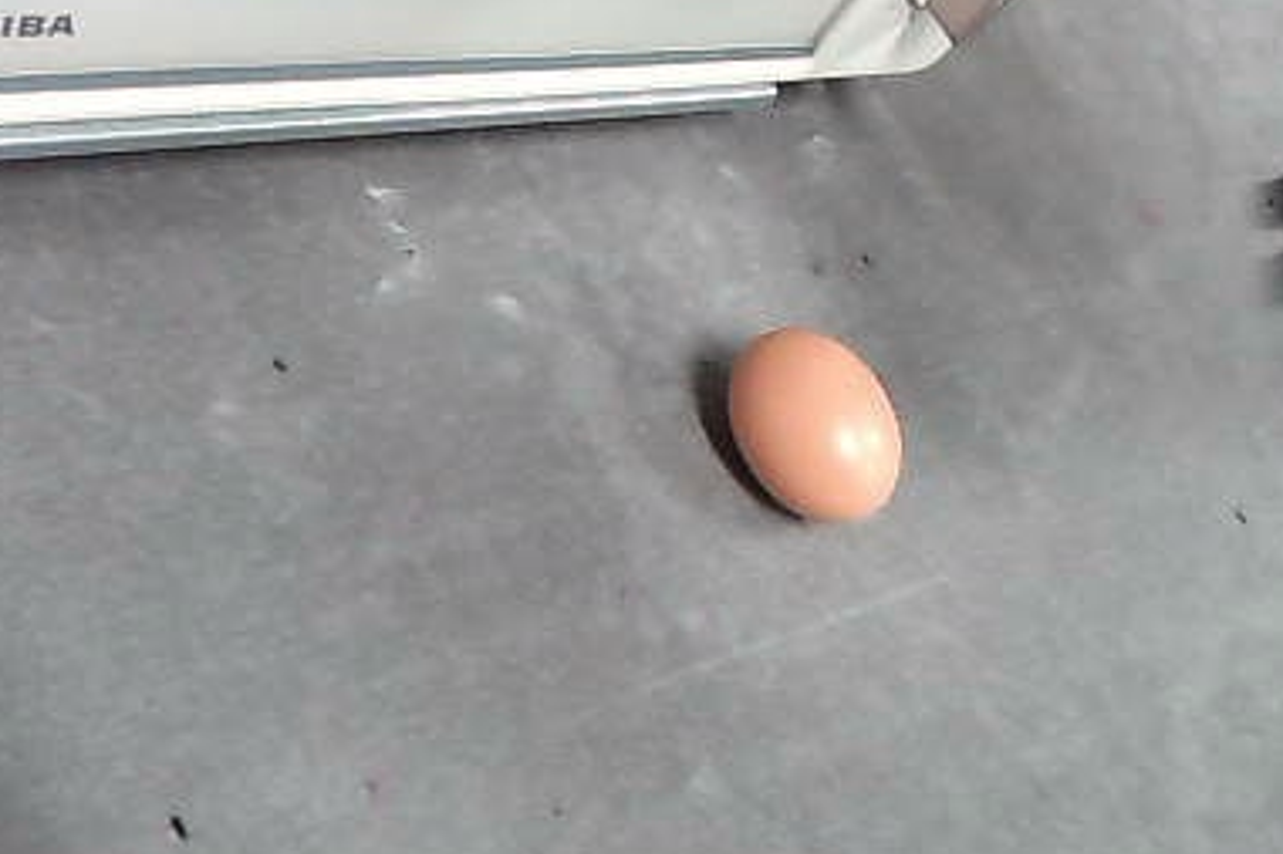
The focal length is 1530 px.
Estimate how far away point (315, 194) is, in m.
0.41
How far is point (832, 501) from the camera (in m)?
0.43
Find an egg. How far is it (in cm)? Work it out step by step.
Location: (818, 423)
Edge pixels: (815, 332), (815, 521)
Size in pixels = 521 - 332 = 189 px
Real size ≈ 5.5 cm
Distance = focal length × real size / size in pixels = 1530 × 5.5 / 189 = 44.5 cm
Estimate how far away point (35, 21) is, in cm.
31.8
